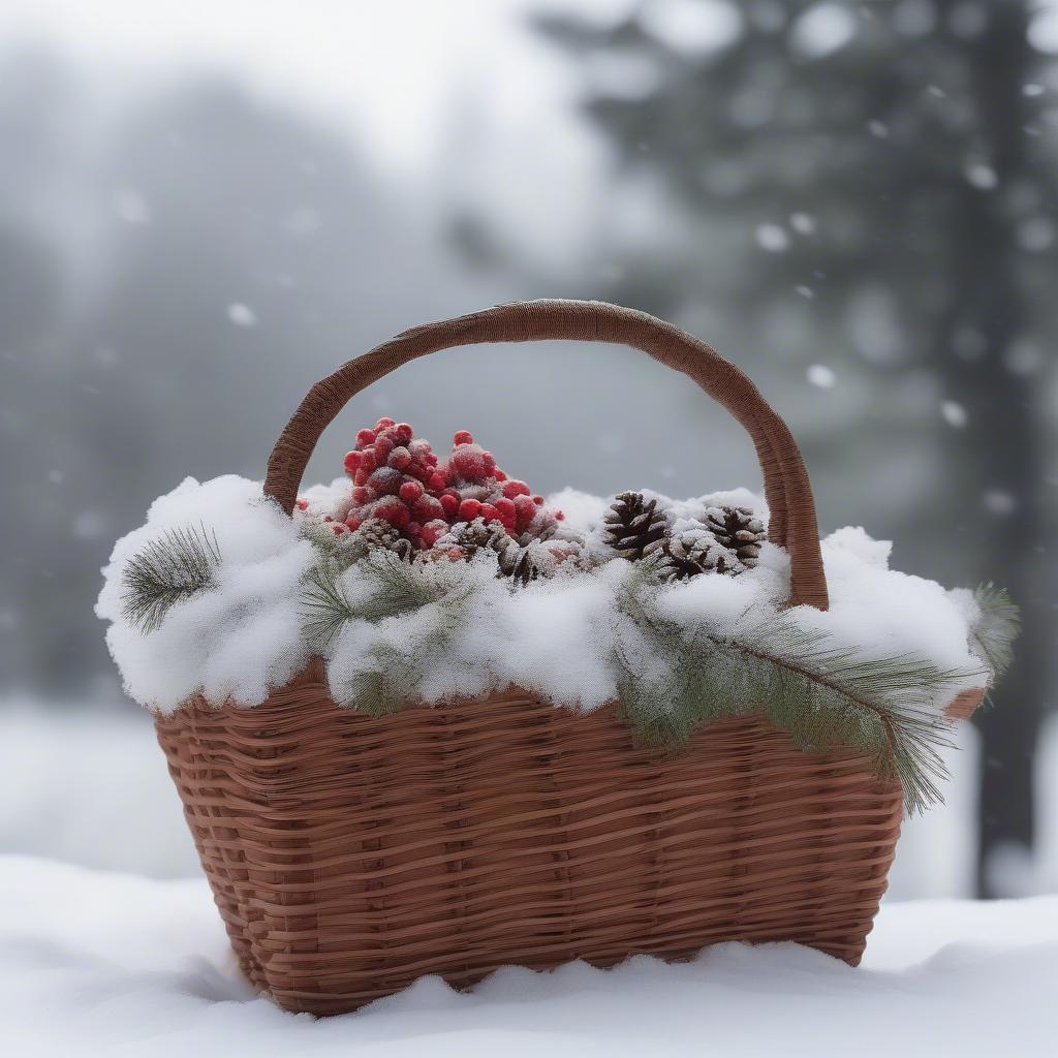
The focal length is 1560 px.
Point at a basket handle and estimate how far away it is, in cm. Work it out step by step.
Position in the image: (586, 331)
Edges: (319, 381), (794, 444)
Size in pixels = sqrt((794 - 319)^2 + (444 - 381)^2) = 479 px
Physical size: about 23.4 cm
Depth = focal length * physical size / size in pixels = 1560 * 23.4 / 479 = 76.2 cm
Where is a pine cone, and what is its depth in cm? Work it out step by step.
Position in the image: (695, 556)
Edges: (658, 555), (738, 559)
Size in pixels = sqrt((738 - 658)^2 + (559 - 555)^2) = 80 px
Physical size: about 3.9 cm
Depth = focal length * physical size / size in pixels = 1560 * 3.9 / 80 = 76.0 cm
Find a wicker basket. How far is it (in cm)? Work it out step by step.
Position in the image: (522, 783)
Edges: (199, 851), (861, 756)
Size in pixels = sqrt((861 - 199)^2 + (851 - 756)^2) = 669 px
Physical size: about 31.2 cm
Depth = focal length * physical size / size in pixels = 1560 * 31.2 / 669 = 72.8 cm
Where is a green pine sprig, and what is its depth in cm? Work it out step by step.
Position in the image: (786, 689)
Edges: (618, 648), (948, 730)
Size in pixels = sqrt((948 - 618)^2 + (730 - 648)^2) = 340 px
Physical size: about 15.3 cm
Depth = focal length * physical size / size in pixels = 1560 * 15.3 / 340 = 70.2 cm
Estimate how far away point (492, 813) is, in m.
0.72
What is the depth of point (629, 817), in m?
0.74
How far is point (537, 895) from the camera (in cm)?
73.3
